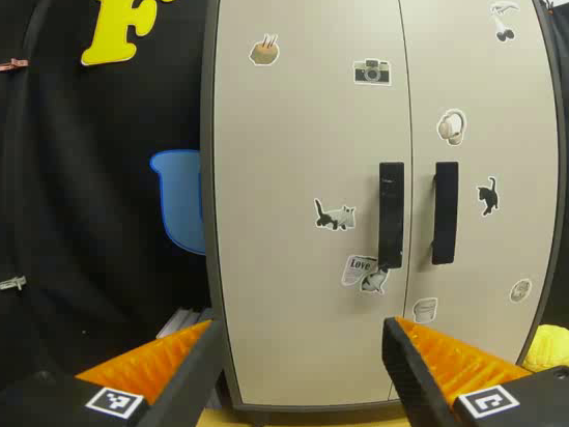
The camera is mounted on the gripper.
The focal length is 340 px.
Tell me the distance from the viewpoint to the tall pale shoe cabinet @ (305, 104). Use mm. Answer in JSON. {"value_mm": 394}
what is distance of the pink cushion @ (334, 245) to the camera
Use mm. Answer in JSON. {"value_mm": null}
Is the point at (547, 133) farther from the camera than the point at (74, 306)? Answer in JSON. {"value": false}
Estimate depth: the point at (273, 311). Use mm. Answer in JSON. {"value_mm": 459}
